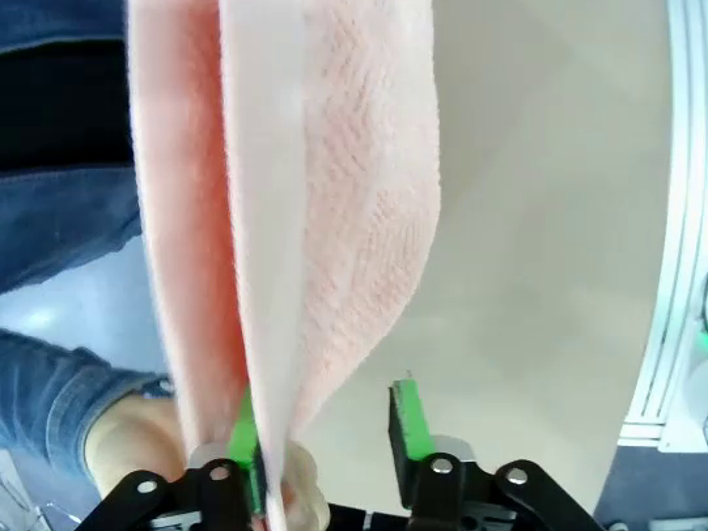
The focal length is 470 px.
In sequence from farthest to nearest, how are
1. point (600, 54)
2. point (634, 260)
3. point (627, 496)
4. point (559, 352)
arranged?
point (627, 496) > point (559, 352) > point (634, 260) > point (600, 54)

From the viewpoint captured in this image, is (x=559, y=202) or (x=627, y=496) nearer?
(x=559, y=202)

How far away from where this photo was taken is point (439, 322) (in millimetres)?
556

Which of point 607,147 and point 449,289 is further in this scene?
point 449,289

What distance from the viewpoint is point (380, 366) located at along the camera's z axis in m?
0.594

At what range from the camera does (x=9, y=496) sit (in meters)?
2.857

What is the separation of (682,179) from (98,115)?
2.449ft

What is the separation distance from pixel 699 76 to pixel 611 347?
15.85 inches

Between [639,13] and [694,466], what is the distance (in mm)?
1870

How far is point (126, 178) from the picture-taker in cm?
49.5

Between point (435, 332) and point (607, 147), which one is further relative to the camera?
point (435, 332)

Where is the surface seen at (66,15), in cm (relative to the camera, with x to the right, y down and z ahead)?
(-29.5, -26.4, 38.0)

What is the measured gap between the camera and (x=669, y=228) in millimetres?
575

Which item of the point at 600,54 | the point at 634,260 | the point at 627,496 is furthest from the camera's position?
the point at 627,496

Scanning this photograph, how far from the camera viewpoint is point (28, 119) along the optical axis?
360mm

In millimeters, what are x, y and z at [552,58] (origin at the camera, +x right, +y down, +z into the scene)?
(209, -218, 436)

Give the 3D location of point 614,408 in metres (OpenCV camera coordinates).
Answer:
(0.332, 0.178, 0.521)

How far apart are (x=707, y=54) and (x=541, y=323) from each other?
18.20 inches

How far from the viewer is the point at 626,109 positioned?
0.428 m

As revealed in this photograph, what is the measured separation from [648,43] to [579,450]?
50.3cm

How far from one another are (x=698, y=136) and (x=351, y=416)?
2.078 ft

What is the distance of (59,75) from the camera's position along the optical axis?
0.386m

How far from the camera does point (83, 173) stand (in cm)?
43.3
